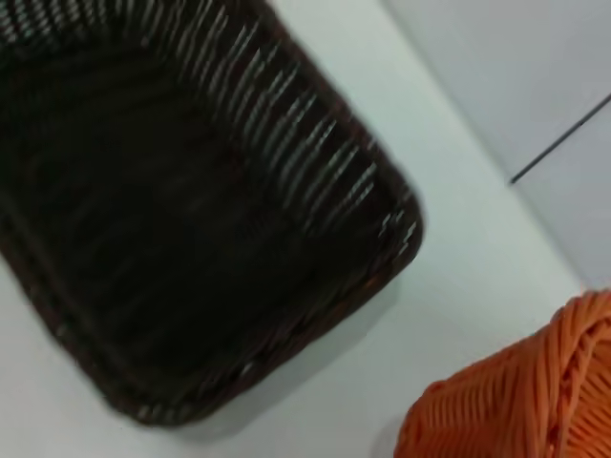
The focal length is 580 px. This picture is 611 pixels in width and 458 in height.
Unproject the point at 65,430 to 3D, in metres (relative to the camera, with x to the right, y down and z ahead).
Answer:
(-0.131, 0.107, 0.310)

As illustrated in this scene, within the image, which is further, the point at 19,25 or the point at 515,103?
the point at 515,103

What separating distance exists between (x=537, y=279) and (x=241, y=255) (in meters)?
0.254

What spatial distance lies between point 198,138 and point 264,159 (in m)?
0.051

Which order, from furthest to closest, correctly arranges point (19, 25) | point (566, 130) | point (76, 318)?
point (566, 130), point (19, 25), point (76, 318)

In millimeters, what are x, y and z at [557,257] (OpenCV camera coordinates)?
(211, 23, 502)

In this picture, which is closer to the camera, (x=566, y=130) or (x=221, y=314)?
(x=221, y=314)

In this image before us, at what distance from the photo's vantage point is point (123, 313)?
34.3 cm

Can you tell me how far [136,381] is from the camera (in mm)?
244

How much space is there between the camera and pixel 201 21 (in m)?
0.413

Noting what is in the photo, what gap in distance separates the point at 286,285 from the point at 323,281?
2.6cm

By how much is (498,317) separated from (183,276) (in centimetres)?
24.3

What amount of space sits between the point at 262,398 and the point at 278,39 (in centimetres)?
23.0

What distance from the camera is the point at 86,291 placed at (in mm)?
341

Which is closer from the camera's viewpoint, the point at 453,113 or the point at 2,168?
the point at 2,168

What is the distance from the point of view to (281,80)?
1.278 ft

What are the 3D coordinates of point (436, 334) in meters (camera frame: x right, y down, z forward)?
(0.091, 0.076, 0.421)

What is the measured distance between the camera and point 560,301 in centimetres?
47.9

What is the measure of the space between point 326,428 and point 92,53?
12.09 inches

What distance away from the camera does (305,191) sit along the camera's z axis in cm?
40.7

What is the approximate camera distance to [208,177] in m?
0.407

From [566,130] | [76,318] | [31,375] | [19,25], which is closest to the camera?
[76,318]

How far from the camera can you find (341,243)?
1.308 ft
